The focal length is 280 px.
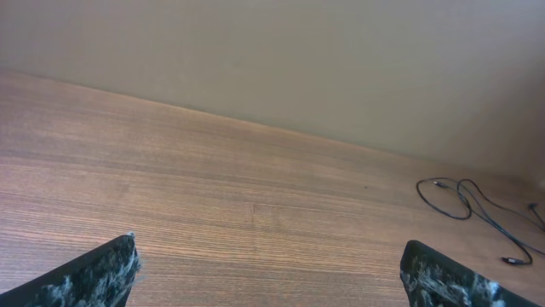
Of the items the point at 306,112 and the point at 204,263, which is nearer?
the point at 204,263

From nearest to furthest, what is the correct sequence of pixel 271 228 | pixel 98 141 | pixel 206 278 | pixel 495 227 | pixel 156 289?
1. pixel 156 289
2. pixel 206 278
3. pixel 271 228
4. pixel 98 141
5. pixel 495 227

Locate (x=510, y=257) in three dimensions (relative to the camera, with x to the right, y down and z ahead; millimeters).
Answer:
(394, 172, 454)

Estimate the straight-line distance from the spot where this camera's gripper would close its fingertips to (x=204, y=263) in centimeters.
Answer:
21.7

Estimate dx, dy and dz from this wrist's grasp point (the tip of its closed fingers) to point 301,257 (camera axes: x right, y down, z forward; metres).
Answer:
(0.036, 0.090, 0.234)

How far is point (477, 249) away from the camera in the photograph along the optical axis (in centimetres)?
45.2

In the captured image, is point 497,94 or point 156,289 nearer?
point 156,289

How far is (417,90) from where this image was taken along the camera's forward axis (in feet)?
2.140

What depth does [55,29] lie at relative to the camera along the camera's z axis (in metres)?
0.495

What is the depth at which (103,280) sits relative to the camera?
0.252 ft

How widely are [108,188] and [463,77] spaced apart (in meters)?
0.757

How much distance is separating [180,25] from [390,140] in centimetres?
55.9

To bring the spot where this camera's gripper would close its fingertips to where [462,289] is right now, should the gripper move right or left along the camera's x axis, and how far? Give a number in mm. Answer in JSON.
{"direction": "right", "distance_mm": 47}

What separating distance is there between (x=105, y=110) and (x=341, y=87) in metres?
0.478

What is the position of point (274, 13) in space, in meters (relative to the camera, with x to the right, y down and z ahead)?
(0.003, -0.271, 0.529)

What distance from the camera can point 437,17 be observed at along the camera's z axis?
56.9 centimetres

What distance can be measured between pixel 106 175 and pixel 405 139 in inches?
26.56

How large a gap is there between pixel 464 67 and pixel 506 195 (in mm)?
346

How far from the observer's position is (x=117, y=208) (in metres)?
0.312

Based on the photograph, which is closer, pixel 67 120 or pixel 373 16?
pixel 67 120

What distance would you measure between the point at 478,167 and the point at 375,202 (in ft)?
1.746

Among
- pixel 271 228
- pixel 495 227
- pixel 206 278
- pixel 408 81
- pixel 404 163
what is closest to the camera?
pixel 206 278

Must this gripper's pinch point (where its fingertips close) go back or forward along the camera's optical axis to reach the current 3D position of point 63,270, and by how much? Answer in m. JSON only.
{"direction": "back", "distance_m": 0.029}

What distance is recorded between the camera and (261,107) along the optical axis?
0.628 m

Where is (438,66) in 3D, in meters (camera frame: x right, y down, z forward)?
(0.378, -0.200, 0.627)

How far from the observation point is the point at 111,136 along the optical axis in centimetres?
42.7

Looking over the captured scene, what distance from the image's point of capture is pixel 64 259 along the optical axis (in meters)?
0.247
